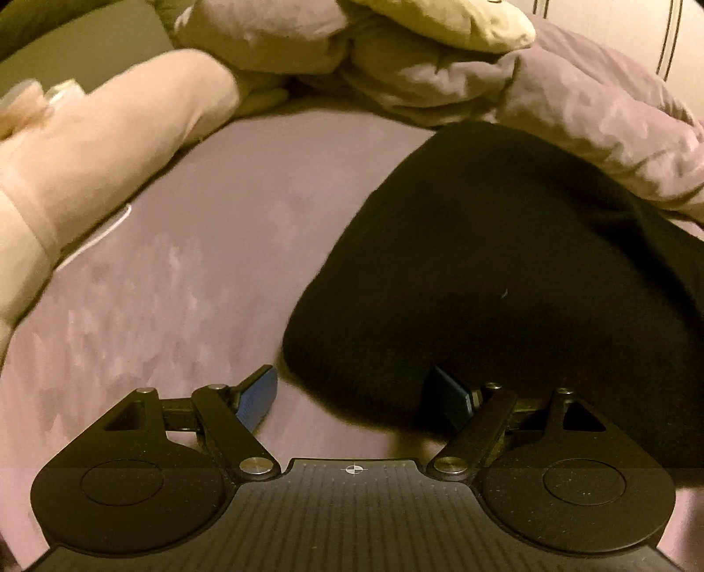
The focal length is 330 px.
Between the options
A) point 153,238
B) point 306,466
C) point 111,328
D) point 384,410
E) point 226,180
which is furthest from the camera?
point 226,180

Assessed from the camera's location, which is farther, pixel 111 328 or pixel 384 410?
pixel 111 328

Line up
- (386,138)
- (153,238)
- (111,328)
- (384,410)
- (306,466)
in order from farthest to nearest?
(386,138) > (153,238) > (111,328) > (384,410) > (306,466)

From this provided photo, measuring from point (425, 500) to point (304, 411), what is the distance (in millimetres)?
126

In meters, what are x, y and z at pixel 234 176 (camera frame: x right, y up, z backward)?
(-0.123, 0.119, -0.312)

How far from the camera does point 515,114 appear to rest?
1.134ft

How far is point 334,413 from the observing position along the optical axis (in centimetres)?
16.8

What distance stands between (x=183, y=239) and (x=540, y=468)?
11.03 inches

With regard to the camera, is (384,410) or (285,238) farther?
(285,238)

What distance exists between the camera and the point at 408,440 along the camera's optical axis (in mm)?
158

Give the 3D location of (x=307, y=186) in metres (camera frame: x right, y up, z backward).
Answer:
(-0.044, 0.099, -0.300)

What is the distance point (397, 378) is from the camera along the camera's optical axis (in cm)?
16.0

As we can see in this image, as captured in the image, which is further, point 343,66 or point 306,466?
point 343,66

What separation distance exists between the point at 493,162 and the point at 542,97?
199 mm

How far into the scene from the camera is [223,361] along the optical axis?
184 millimetres

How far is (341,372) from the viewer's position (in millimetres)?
161

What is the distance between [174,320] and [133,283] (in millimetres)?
60

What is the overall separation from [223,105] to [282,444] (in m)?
0.40

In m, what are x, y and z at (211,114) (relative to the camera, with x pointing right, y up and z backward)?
(-0.180, 0.224, -0.348)

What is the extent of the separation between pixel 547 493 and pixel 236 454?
0.07 meters

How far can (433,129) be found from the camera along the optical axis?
1.320 ft

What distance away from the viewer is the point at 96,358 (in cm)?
17.6

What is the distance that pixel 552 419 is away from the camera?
7.2 cm
